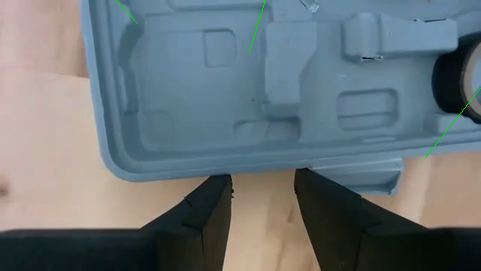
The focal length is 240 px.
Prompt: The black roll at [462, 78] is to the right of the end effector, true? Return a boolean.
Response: True

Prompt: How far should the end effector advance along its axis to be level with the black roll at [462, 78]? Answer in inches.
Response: 0.6

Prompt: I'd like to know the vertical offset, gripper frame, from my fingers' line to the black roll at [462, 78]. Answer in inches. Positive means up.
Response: 1.7

